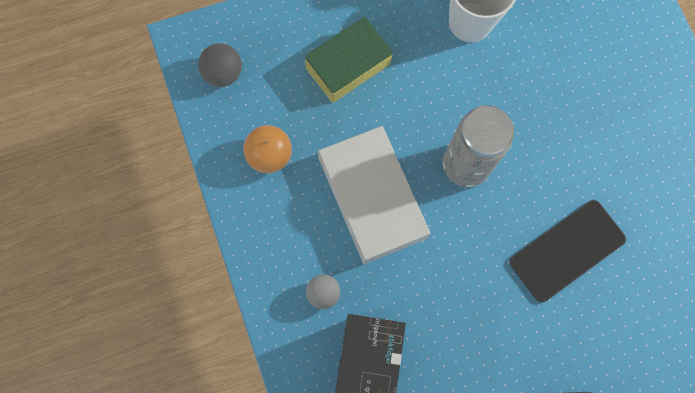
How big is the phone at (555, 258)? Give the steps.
Physical size: about 14.5 cm
Opposite edges: (523, 283), (611, 218)
Apparent size = sqrt((611 - 523)^2 + (283 - 218)^2) = 109 px
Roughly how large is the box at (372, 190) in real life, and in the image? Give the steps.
Physical size: about 15.6 cm
Opposite edges: (350, 138), (397, 250)
Apparent size = sqrt((397 - 350)^2 + (250 - 138)^2) = 121 px
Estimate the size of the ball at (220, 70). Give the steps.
Physical size: about 5.4 cm
Opposite edges: (220, 43), (220, 86)
Apparent size = 86 - 43 = 43 px
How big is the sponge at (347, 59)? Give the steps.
Physical size: about 10.5 cm
Opposite edges: (315, 81), (381, 37)
Apparent size = sqrt((381 - 315)^2 + (81 - 37)^2) = 79 px
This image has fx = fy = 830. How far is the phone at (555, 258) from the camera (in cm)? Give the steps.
Depth = focal length * physical size / apparent size = 830 * 14.5 / 109 = 110.4 cm
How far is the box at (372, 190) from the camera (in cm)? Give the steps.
Depth = focal length * physical size / apparent size = 830 * 15.6 / 121 = 107.0 cm
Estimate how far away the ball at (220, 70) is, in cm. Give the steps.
Depth = focal length * physical size / apparent size = 830 * 5.4 / 43 = 104.2 cm
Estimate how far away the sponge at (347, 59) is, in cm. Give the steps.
Depth = focal length * physical size / apparent size = 830 * 10.5 / 79 = 110.3 cm
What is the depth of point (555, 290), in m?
1.055
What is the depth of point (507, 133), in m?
0.956
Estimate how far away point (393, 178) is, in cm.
105.4
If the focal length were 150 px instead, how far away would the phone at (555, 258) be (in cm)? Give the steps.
Depth = focal length * physical size / apparent size = 150 * 14.5 / 109 = 20.0 cm
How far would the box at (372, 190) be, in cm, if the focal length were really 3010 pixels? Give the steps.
Depth = focal length * physical size / apparent size = 3010 * 15.6 / 121 = 388.1 cm
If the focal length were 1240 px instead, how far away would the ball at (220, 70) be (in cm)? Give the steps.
Depth = focal length * physical size / apparent size = 1240 * 5.4 / 43 = 155.7 cm
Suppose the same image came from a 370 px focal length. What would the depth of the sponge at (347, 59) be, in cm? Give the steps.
Depth = focal length * physical size / apparent size = 370 * 10.5 / 79 = 49.2 cm
